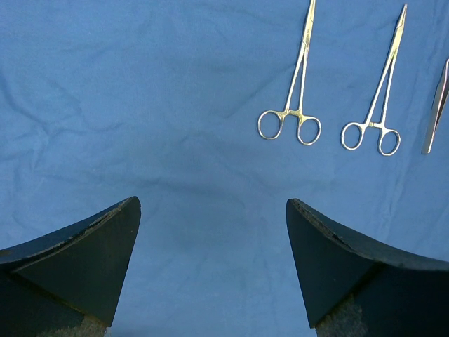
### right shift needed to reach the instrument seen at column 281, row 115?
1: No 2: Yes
2

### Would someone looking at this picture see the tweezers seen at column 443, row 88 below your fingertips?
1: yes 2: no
2

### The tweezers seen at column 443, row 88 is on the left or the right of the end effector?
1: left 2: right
2

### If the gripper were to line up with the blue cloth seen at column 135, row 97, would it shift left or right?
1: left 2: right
1

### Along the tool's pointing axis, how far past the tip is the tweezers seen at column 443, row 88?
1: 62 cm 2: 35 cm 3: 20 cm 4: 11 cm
3

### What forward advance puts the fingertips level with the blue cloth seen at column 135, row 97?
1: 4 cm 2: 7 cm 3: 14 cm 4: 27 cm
3

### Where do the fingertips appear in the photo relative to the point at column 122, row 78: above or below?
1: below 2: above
1

